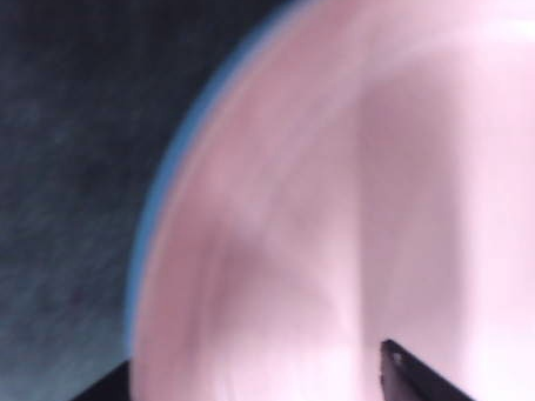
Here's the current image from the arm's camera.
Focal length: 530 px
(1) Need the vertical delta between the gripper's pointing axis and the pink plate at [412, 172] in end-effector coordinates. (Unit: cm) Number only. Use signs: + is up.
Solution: 3.3
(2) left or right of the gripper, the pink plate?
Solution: right
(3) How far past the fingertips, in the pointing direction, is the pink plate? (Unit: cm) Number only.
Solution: 4.4
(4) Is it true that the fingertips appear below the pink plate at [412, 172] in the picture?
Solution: yes
